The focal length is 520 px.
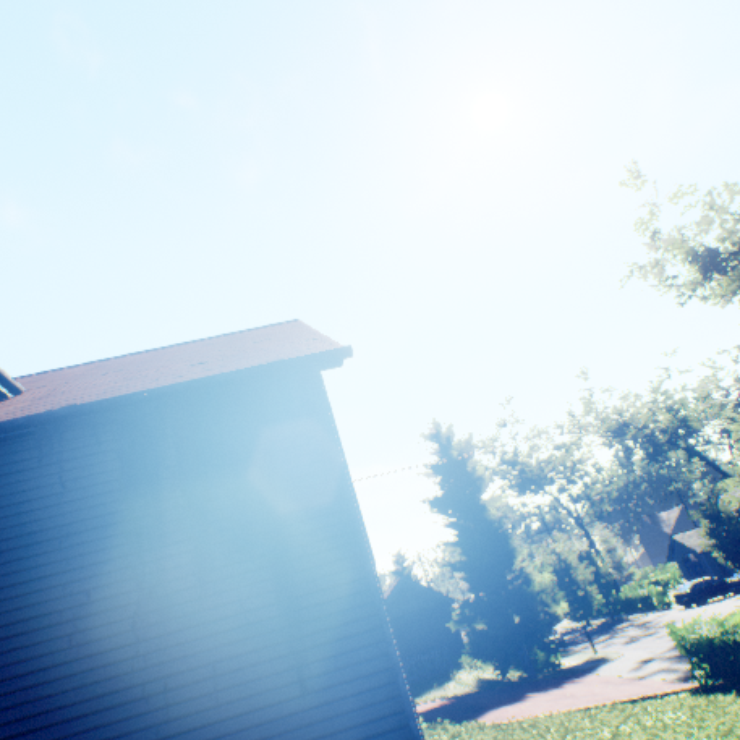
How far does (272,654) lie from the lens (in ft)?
21.9

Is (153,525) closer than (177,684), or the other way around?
(177,684)

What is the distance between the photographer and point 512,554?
92.9ft

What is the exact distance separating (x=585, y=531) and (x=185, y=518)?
59.2 m

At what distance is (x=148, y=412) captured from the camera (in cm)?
820

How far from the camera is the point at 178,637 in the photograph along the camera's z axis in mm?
6663

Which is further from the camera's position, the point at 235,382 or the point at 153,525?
the point at 235,382

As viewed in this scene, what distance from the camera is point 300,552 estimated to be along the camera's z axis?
24.1ft

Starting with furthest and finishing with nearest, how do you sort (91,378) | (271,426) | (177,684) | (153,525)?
1. (91,378)
2. (271,426)
3. (153,525)
4. (177,684)

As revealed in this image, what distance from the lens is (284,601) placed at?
700 centimetres

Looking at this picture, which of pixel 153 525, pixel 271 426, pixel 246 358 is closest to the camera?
pixel 153 525

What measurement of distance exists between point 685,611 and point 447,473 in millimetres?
21774

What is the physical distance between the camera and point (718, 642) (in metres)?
15.8

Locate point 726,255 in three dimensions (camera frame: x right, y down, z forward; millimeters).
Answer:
(20003, -6349, 30898)

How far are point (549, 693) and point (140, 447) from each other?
2019 centimetres

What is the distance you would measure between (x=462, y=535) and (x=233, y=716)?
81.9ft

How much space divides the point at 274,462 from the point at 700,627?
16290 millimetres

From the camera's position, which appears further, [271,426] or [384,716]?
[271,426]

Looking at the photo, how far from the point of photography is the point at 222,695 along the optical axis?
6387 millimetres

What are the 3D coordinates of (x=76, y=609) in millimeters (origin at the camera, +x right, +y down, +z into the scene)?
(-4015, 3293, 6709)

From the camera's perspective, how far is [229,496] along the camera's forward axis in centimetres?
764

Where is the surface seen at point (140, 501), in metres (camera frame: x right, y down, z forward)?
(-3.47, 1.99, 7.49)

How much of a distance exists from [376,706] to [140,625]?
3.31m
